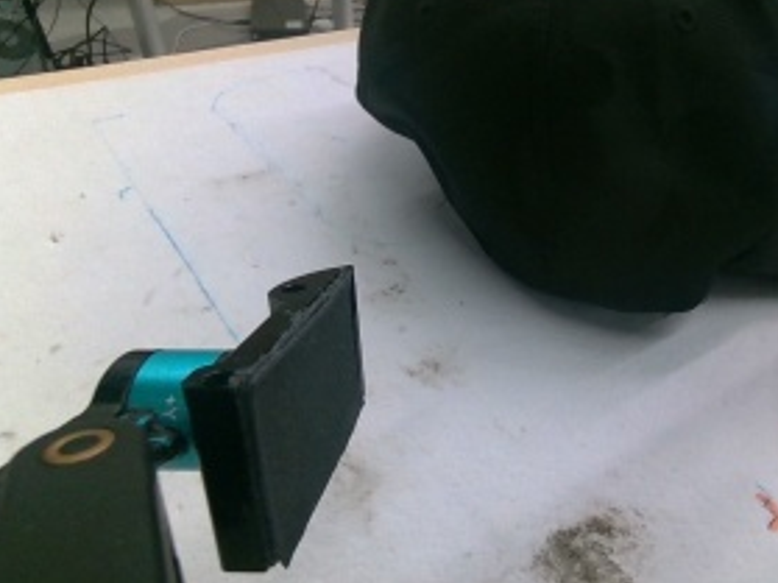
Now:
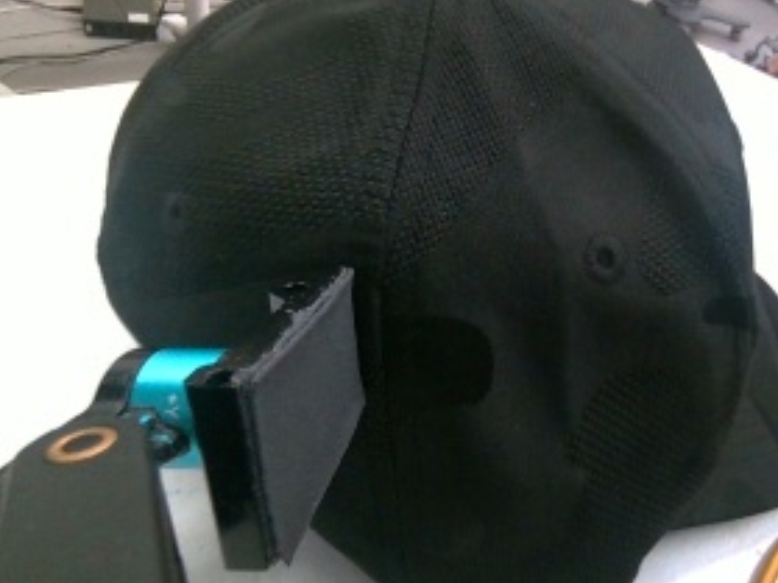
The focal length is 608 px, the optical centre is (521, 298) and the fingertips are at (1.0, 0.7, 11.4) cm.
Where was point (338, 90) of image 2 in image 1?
out of view
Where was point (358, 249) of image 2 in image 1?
[534, 11]
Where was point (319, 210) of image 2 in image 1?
out of view
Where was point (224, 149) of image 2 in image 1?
out of view
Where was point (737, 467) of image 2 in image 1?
out of view
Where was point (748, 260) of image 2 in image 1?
out of view
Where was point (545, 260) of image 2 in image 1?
[645, 14]
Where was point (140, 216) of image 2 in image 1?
[403, 17]
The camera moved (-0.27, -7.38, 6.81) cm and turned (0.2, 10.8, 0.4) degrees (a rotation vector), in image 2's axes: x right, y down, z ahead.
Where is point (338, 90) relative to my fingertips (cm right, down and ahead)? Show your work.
Same point in image 1: out of view, so can't triangulate
Depth ~ 11.4 cm
Right of the camera = (x - centre x) * depth / focal length = (338 - 521) * 11.4 / 608 = -3.4 cm
Down from the camera = (y - centre y) * depth / focal length = (90 - 298) * 11.4 / 608 = -3.9 cm
From the fingertips = (right, down, depth) - fingertips = (-3.4, -3.9, 11.4) - (1.0, 0.7, 11.4) = (-4.4, -4.6, 0.0) cm
Between the fingers? no
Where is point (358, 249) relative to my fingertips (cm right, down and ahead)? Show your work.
Same point in image 1: (534, 11)
Lens distortion: small
With the camera's turn undone = (534, 11) rotated by (-0.2, -10.8, -0.4) degrees = (416, 10)
Shift in y = 10 - 249 = -239 px
Pixels from centre = 10 - 298 = -288 px
Depth = (focal length * move down - pixels from centre * move ahead) / shift = (608 * (-7.38) - (-288) * 6.81) / (-239) = (-4487.04 - (-1961.28)) / (-239) = -2525.76 / (-239) = 10.6 cm
Right of the camera = (x - centre x) * depth / focal length = (358 - 521) * 10.6 / 608 = -2.8 cm
Down from the camera = (y - centre y) * depth / focal length = (249 - 298) * 10.6 / 608 = -0.9 cm
From the fingertips = (right, down, depth) - fingertips = (-2.8, -0.9, 10.6) - (1.0, 0.7, 11.4) = (-3.8, -1.6, -0.8) cm
Between the fingers? maybe
